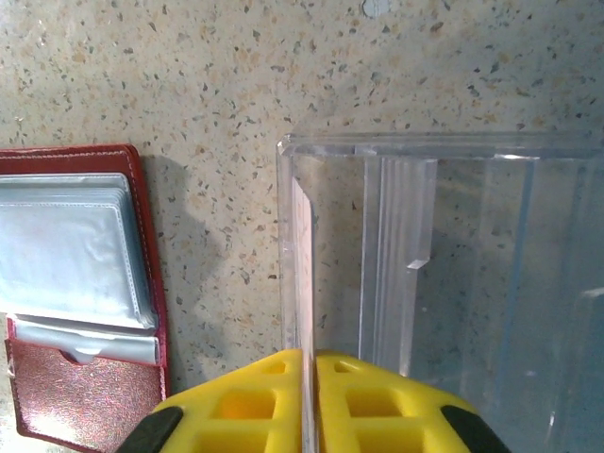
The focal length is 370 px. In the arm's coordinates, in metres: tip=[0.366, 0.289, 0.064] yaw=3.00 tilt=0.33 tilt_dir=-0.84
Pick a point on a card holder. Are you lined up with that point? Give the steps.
Card holder: at (78, 403)
Going straight down, the gripper lands at: (342, 289)
Error right in the image: about -0.138 m
Error up in the image: about -0.076 m
Image right, in the arm's axes = (cos(yaw), sin(yaw)) = (cos(3.00), sin(3.00)) = (-0.990, 0.141)
Image up, in the arm's axes = (-sin(yaw), cos(yaw)) = (-0.141, -0.990)
Move = error right * image right + error up * image up = -0.138 * (-0.990, 0.141) + (-0.076) * (-0.141, -0.990) = (0.147, 0.056) m
Goal = tip + move = (0.366, 0.289) + (0.147, 0.056) = (0.513, 0.345) m
Distance to move = sqrt(0.147^2 + 0.056^2) = 0.157 m
Lined up (within 0.02 m)? 0.157 >= 0.02, so no
